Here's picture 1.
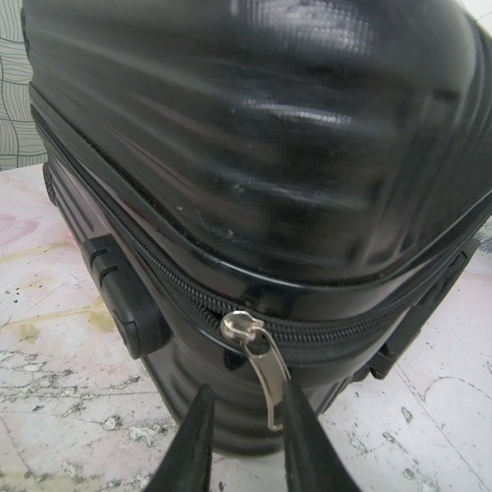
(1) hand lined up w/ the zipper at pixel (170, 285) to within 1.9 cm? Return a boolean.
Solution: false
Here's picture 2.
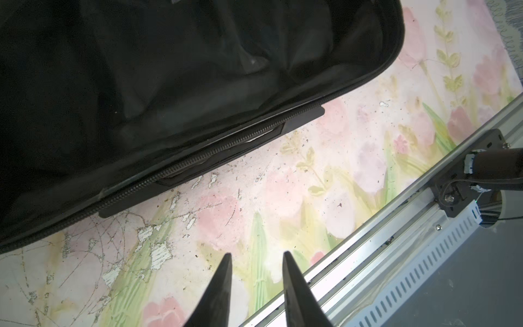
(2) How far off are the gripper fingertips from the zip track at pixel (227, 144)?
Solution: 8.0 cm
